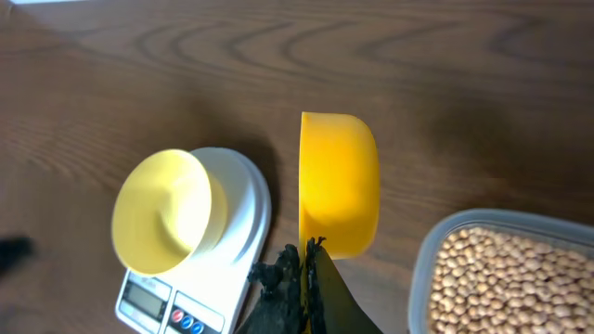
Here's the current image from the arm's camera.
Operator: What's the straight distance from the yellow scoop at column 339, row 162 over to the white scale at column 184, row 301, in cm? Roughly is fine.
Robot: 28 centimetres
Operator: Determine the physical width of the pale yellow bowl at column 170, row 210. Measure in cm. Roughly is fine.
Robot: 12 centimetres
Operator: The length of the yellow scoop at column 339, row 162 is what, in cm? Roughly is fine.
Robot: 6 centimetres
